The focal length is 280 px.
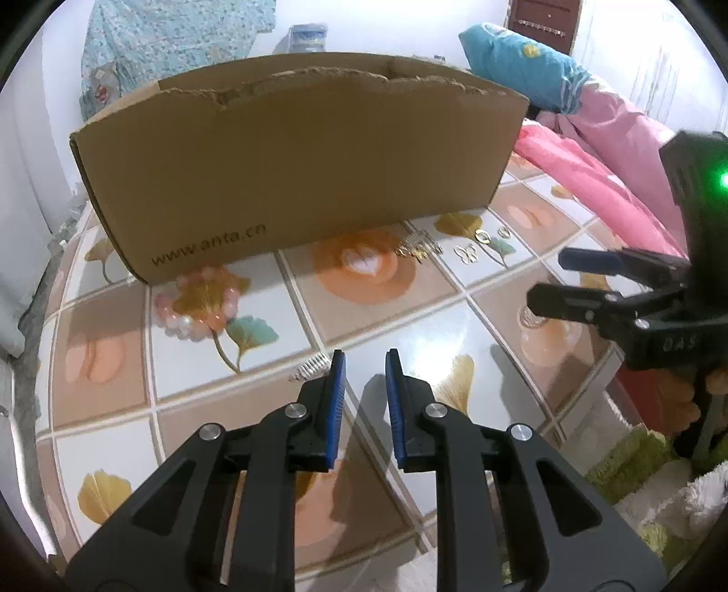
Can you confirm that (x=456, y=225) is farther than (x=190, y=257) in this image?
Yes

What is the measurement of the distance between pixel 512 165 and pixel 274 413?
1.243 feet

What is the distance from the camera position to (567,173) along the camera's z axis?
11.71 inches

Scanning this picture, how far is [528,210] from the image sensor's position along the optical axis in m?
0.248

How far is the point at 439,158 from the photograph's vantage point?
0.172 meters

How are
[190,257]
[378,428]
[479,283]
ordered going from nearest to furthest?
[378,428], [190,257], [479,283]

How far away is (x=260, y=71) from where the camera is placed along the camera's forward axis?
0.227 metres

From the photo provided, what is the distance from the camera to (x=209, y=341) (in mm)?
132

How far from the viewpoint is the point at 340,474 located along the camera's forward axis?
4.07 inches

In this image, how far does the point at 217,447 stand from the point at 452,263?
0.173 meters

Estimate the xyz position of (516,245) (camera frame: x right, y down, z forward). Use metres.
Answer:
(0.127, -0.039, 0.211)

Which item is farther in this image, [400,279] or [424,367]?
[400,279]

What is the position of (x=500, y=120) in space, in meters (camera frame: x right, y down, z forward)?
(0.100, -0.127, 0.162)

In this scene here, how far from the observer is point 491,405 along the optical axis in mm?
130

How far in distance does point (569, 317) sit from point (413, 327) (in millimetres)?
90

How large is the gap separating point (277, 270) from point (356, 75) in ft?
0.392

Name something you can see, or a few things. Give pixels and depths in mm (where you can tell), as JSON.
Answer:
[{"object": "pink bead bracelet", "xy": [197, 303]}, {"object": "torn-edged cardboard box", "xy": [296, 150], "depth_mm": 127}, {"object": "small silvery comb-like clip", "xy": [312, 366], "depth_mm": 134}, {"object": "blue pillow", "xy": [522, 68]}]

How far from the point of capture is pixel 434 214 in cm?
21.7
